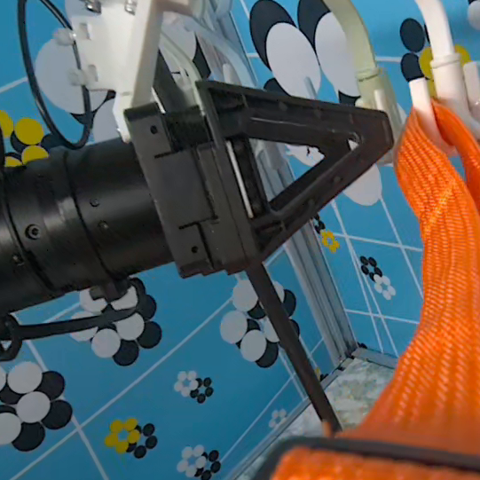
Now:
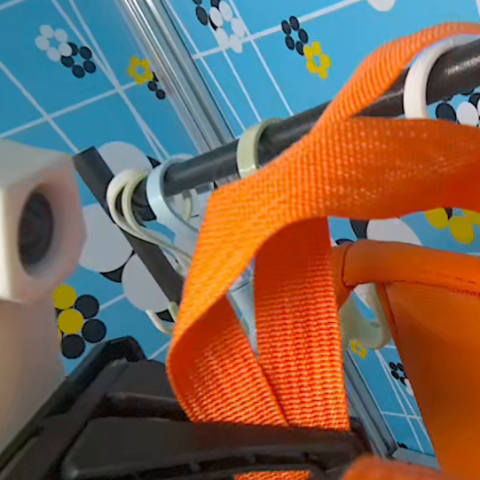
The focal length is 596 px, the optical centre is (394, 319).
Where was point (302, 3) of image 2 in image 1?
out of view
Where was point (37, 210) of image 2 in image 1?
moved
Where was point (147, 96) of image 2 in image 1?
out of view
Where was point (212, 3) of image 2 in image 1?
out of view
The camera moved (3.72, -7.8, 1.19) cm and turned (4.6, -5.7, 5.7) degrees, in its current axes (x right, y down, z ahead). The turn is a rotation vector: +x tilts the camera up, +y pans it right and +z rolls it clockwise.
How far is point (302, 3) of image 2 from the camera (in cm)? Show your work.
Same point in image 1: out of view, so can't triangulate
Depth by eye ≈ 59.6 cm
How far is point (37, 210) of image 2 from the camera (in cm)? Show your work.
Same point in image 1: it moved, so can't triangulate
Depth by eye ≈ 14.8 cm
